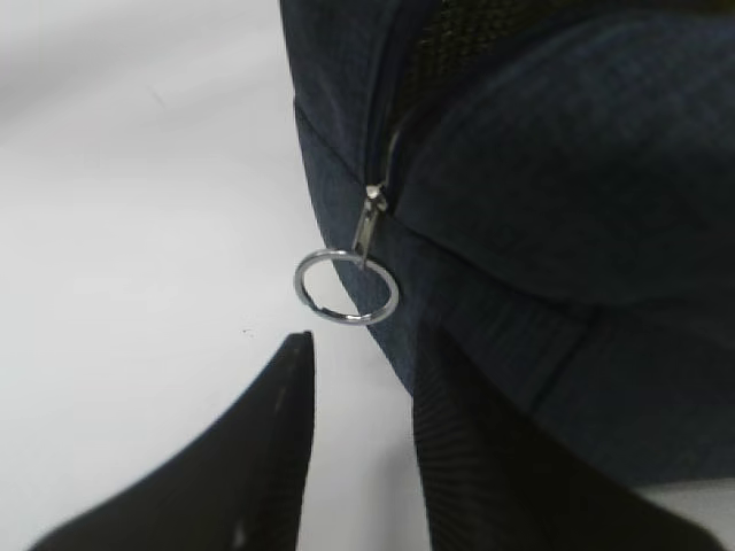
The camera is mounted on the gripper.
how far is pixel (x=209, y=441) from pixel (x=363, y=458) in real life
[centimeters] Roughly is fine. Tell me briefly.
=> From pixel (x=363, y=458) to pixel (x=209, y=441) it is 14 centimeters.
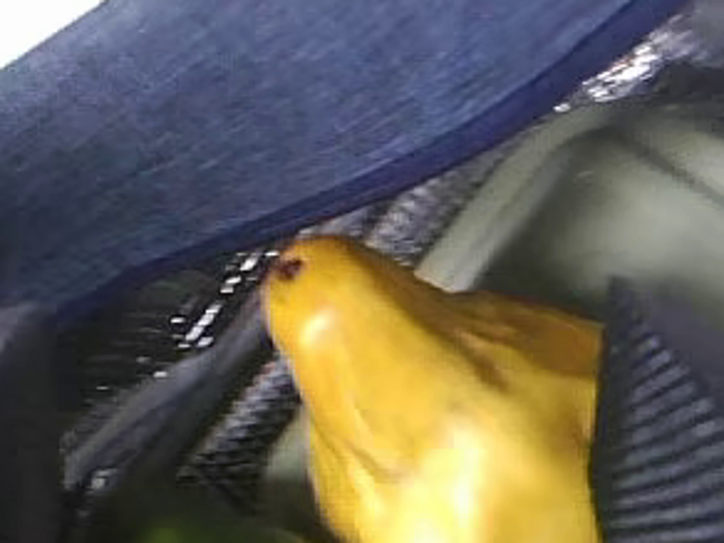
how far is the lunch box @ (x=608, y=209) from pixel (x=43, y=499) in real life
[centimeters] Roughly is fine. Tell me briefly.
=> From pixel (x=43, y=499) to the lunch box @ (x=608, y=209) it is 20 centimeters.
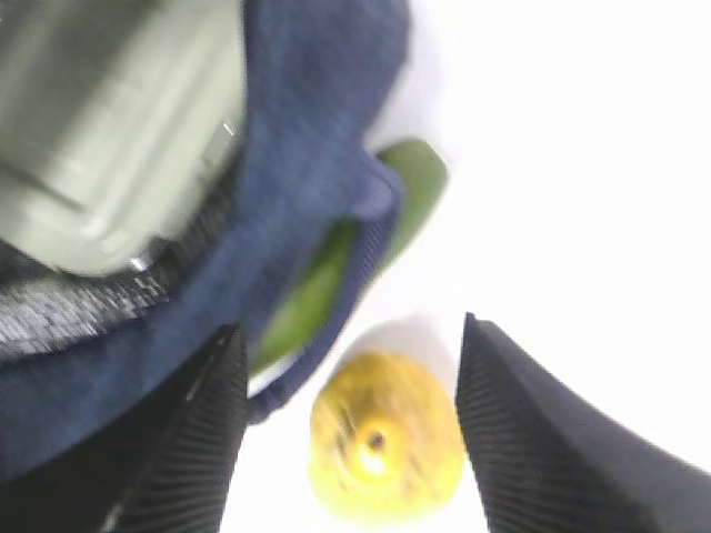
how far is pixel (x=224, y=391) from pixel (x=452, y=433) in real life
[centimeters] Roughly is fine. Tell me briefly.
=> From pixel (x=452, y=433) to pixel (x=224, y=391) it is 16 centimeters.
